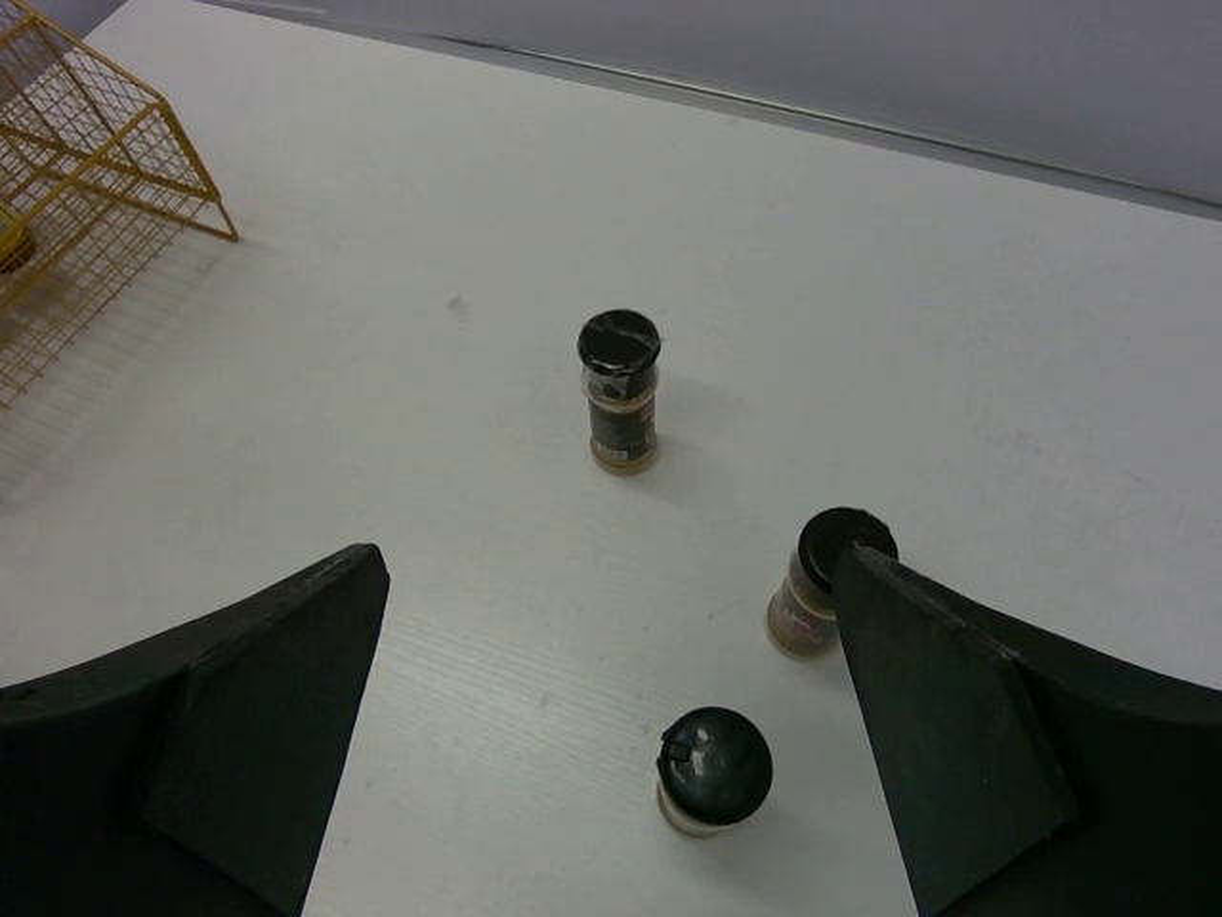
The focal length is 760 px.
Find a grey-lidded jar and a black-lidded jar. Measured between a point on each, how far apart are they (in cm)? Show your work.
Grey-lidded jar: pixel (804, 629), depth ≈ 35.4 cm
Black-lidded jar: pixel (617, 342), depth ≈ 36.4 cm
Gap across the image ≈ 16.2 cm
Depth gap = 36.4 − 35.4 = 1.0 cm
Total distance = √(gap across the image² + depth gap²) = √(16.2² + 1.0²) = 16.2 cm
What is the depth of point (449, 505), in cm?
44.0
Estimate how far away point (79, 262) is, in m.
0.551
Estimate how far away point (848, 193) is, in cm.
55.8
